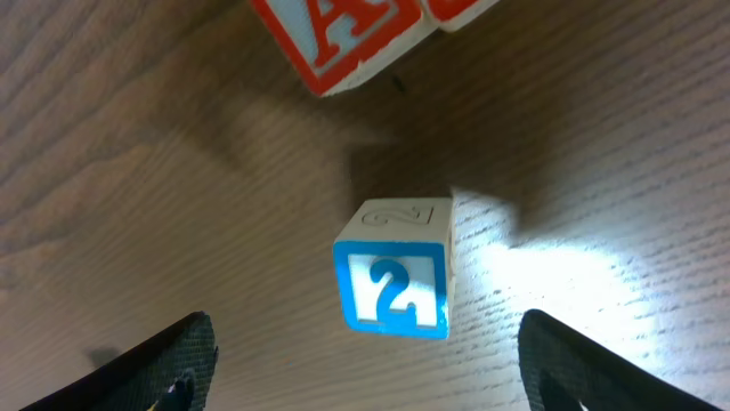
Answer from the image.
Query: Compute the depth of the surface at [86, 339] in camera coordinates. (Unit: meters)
Result: 0.21 meters
Query: The surface at [412, 250] from the surface at [25, 208], distance? (Unit: meters)
Result: 0.20 meters
Query: Measure the straight-line distance from the surface at [252, 47] to the surface at [350, 35]. (Unit: meters)
Result: 0.05 meters
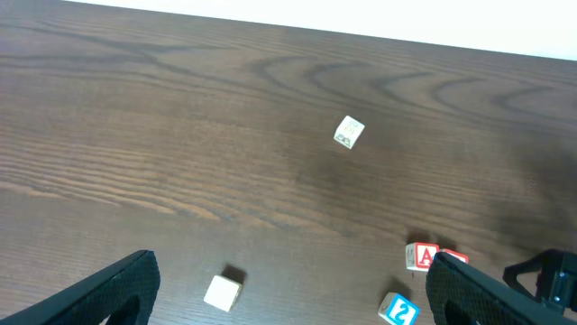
Query: Compute the depth of the surface at [290, 145] in camera coordinates. (Unit: meters)
Result: 0.43 meters
Query: The surface at [80, 40] from the surface at [199, 229], distance? (Unit: meters)
Result: 0.40 meters
Query: Measure the straight-line distance from the surface at [338, 20] to the surface at [225, 246]. (Unit: meters)
Result: 0.42 meters
